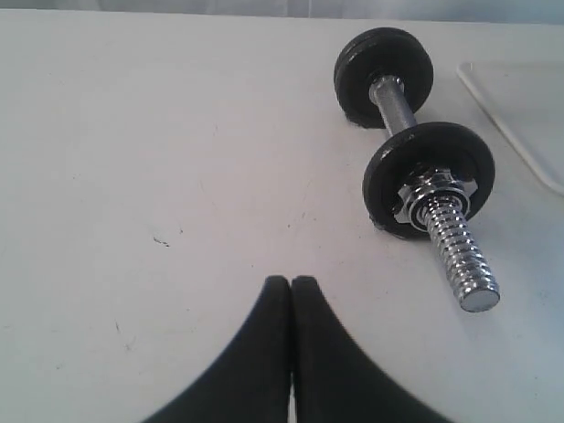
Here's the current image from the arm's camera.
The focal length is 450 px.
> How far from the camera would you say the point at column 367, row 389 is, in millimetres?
73 mm
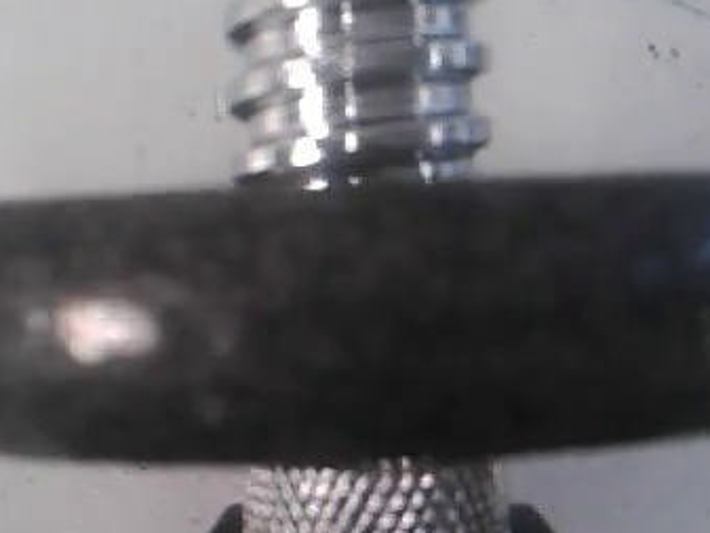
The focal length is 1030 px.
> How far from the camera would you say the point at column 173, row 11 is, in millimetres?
142 mm
